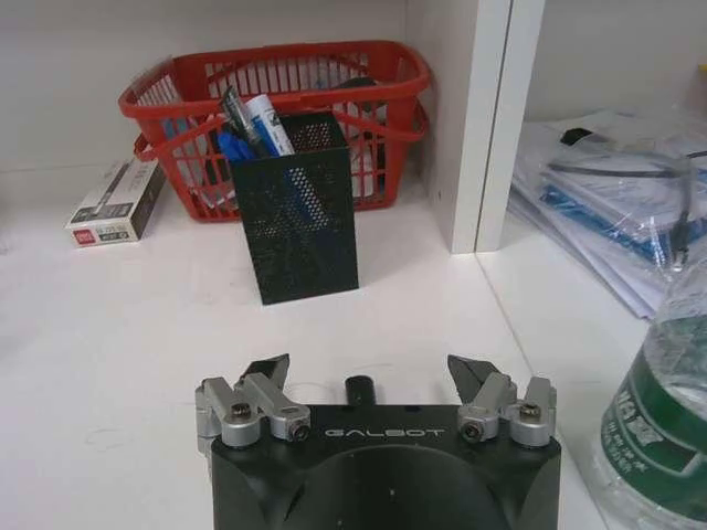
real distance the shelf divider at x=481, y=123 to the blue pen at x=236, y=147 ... 15.6 cm.
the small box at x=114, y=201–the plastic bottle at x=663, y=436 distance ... 43.3 cm.
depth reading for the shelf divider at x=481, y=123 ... 28.1 cm.
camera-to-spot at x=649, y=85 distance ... 51.0 cm.
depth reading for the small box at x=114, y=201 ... 40.2 cm.
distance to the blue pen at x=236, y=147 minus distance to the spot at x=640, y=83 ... -26.8 cm.
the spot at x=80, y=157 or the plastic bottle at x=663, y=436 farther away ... The spot at x=80, y=157.
